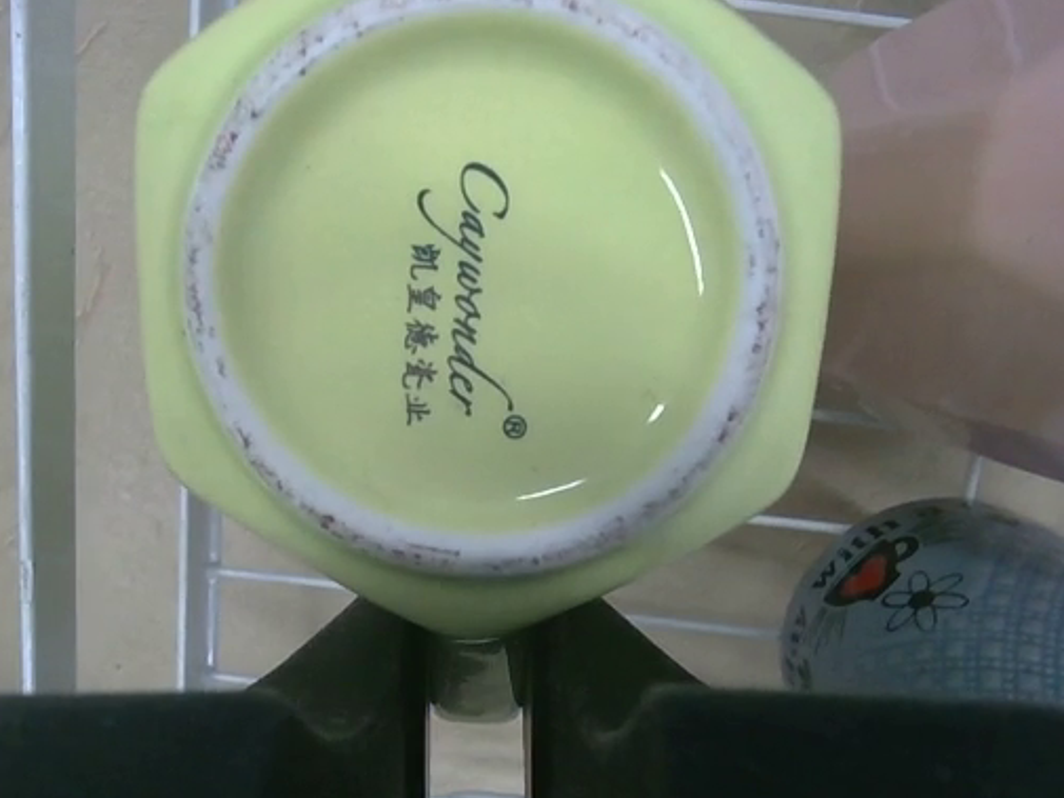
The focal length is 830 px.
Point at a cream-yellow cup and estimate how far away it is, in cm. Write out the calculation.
Position in the image: (485, 203)
Opposite edges: (142, 288), (826, 288)
Apparent size = 826 - 142 = 684 px
Real size ≈ 5.8 cm
Depth = focal length · real size / apparent size = 830 · 5.8 / 684 = 7.0 cm
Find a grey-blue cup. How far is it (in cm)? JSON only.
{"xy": [953, 599], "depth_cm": 14.5}
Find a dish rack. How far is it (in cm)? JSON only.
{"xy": [41, 310], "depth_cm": 11.8}
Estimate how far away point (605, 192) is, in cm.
6.7
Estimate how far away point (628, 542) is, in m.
0.072
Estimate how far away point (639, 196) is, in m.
0.067
